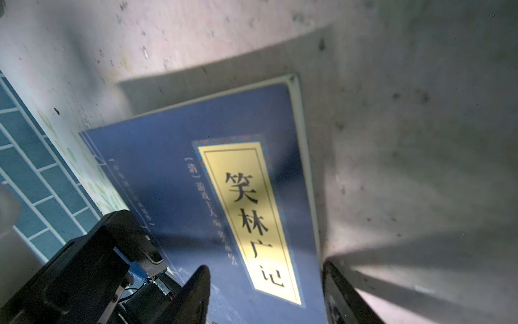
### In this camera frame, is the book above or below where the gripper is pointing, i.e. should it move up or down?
Up

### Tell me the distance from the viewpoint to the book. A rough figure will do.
3 in

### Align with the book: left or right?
Left

